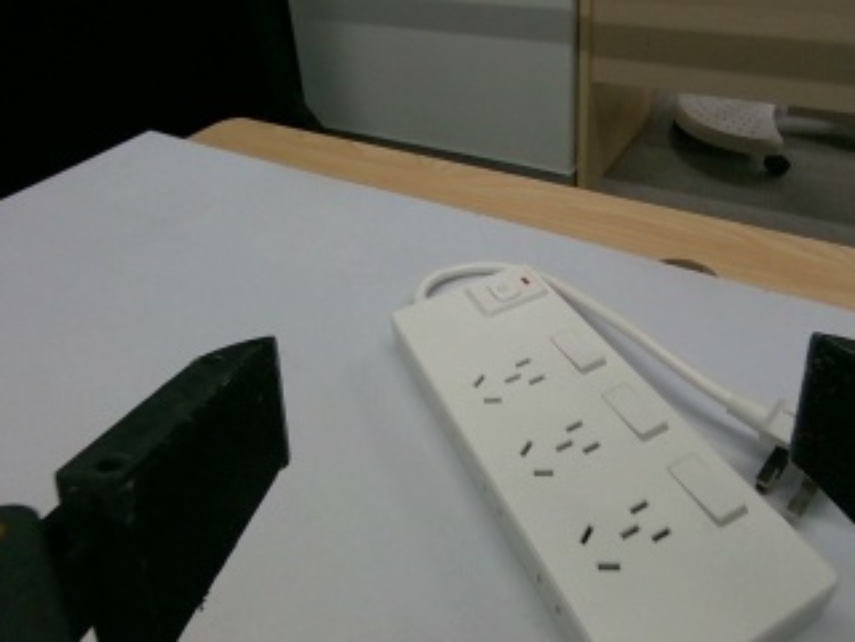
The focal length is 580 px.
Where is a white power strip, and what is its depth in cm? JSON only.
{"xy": [663, 557], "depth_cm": 20.2}
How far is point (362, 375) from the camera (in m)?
0.313
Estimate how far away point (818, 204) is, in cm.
156.3
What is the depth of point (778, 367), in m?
0.296
